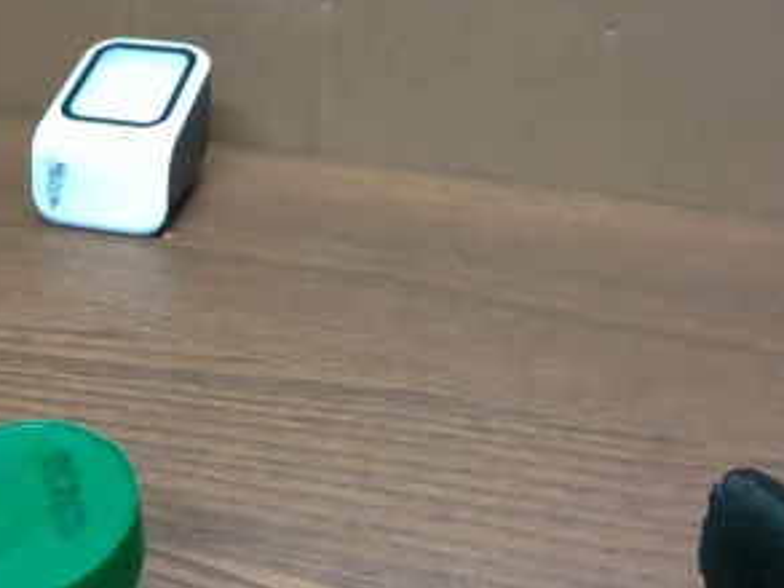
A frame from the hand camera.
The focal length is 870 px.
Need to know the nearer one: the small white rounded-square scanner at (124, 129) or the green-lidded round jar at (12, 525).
The green-lidded round jar

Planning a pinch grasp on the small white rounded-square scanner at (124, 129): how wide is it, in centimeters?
10.4 centimeters

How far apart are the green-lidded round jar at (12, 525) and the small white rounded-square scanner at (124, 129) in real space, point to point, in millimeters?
327 millimeters

